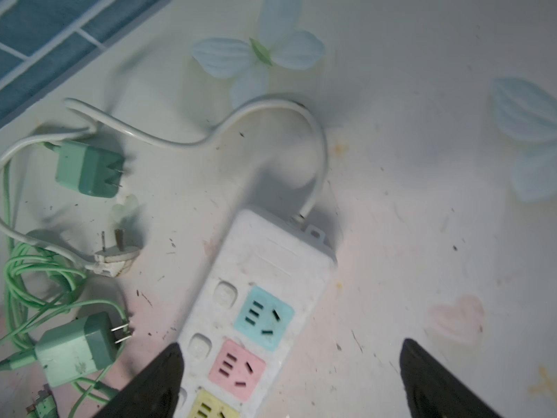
(1) how far past the spot at x=201, y=264 is the spot at x=41, y=169, depth-wise
(A) 4.9 centimeters
(B) 10.6 centimeters
Solution: (A) 4.9 centimeters
(2) Which is the far one, the spot at x=298, y=211 or the spot at x=72, y=297?
(A) the spot at x=298, y=211
(B) the spot at x=72, y=297
Solution: (B) the spot at x=72, y=297
(3) What is the depth value of the spot at x=226, y=28?
(A) 14.1 centimeters
(B) 21.7 centimeters
Solution: (B) 21.7 centimeters
(4) If I drew a straight line from the spot at x=201, y=264 to the spot at x=41, y=169, how long would it be?
(A) 20.8 centimeters
(B) 13.6 centimeters
Solution: (A) 20.8 centimeters
